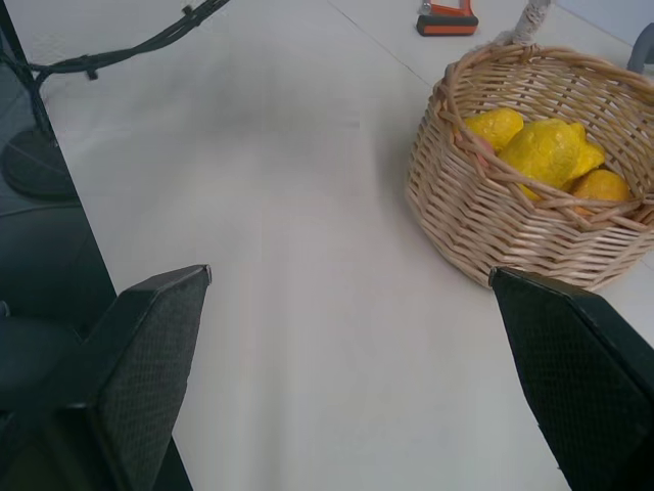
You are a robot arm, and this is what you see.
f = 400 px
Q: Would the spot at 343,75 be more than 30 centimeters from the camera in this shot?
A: yes
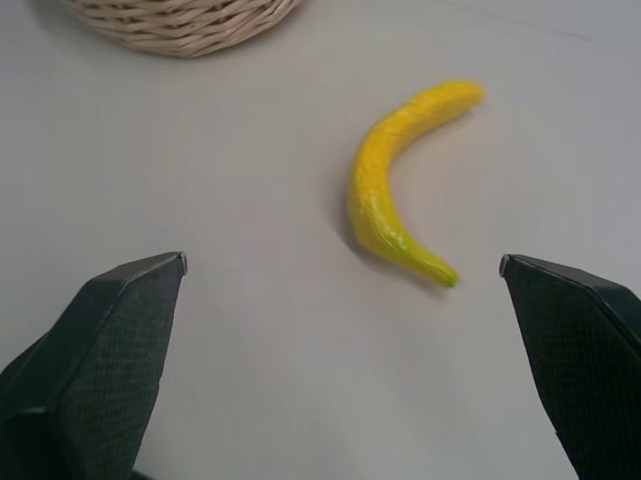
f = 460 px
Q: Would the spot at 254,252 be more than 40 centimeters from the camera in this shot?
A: no
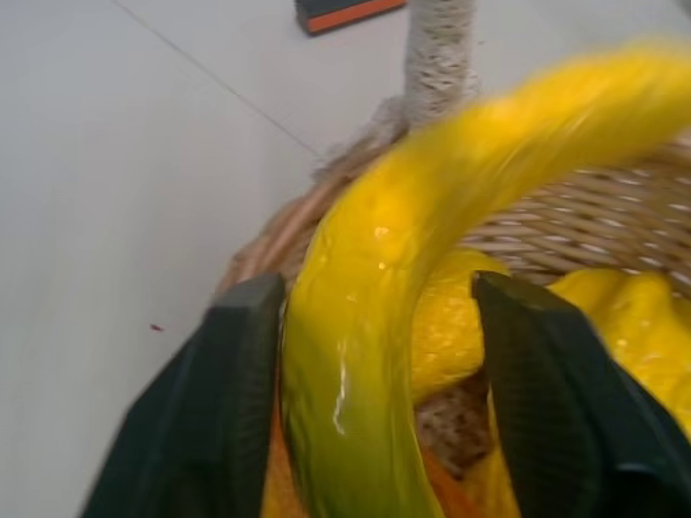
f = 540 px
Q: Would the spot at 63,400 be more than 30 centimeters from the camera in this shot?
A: no
